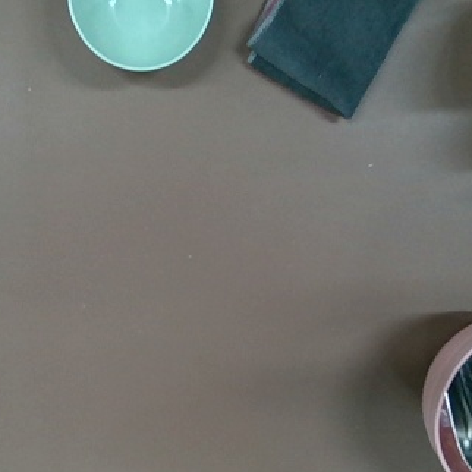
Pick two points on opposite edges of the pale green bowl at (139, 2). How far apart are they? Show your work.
Actual size ≈ 12.1 cm
Edge pixels: (69, 10), (211, 10)
Apparent size = 211 - 69 = 142 px
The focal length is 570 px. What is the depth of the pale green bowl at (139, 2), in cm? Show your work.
Depth = focal length · actual size / apparent size = 570 · 12.1 / 142 = 48.6 cm
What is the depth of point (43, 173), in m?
0.544
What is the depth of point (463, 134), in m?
0.542
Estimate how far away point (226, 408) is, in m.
0.603
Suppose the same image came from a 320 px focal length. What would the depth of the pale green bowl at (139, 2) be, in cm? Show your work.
Depth = focal length · actual size / apparent size = 320 · 12.1 / 142 = 27.3 cm
